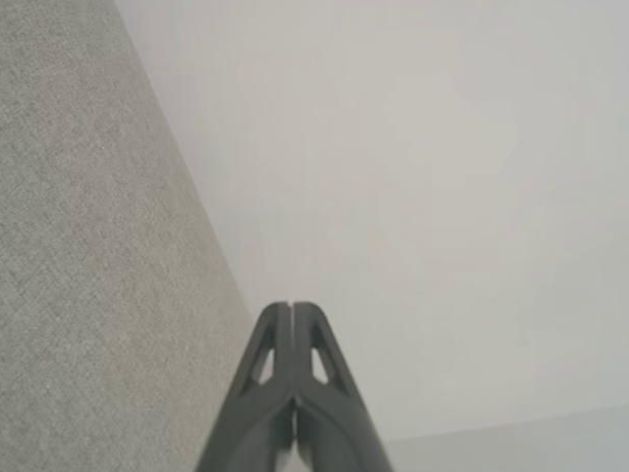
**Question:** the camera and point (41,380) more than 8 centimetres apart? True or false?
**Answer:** True.

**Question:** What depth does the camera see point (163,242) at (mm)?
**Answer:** Approximately 316 millimetres.

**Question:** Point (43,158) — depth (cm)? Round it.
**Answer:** Approximately 23 centimetres.

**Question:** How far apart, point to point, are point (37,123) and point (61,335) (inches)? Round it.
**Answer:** Approximately 4 inches.

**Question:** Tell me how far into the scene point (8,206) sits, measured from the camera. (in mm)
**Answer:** Approximately 199 millimetres.

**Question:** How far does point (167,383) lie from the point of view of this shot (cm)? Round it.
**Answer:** Approximately 28 centimetres.

